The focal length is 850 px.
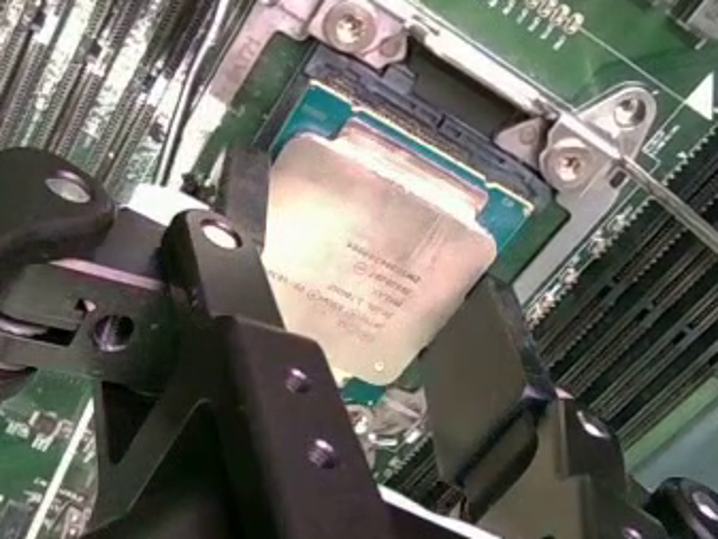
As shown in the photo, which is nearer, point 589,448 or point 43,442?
point 589,448

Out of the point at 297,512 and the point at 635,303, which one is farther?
the point at 635,303

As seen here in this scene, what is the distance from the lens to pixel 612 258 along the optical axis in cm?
17.0

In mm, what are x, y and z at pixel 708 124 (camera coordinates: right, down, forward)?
(62, -26, 157)

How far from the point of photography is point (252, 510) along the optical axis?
7.1 cm

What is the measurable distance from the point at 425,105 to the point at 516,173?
2.1 cm

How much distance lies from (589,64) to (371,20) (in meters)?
0.040

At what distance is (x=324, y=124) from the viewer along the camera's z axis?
144 mm

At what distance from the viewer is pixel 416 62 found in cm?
14.8

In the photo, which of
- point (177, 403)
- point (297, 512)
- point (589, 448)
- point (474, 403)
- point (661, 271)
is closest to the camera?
point (297, 512)

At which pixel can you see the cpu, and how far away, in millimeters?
(373, 241), 149 millimeters

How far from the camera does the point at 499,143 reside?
0.507ft

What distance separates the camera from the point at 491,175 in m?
0.154

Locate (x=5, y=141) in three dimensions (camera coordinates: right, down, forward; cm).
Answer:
(-6.4, -2.3, 15.0)

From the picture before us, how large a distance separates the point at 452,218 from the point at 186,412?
0.236ft

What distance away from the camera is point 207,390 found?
0.086 meters

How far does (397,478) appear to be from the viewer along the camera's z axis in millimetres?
197

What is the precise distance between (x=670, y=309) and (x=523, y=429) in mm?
65
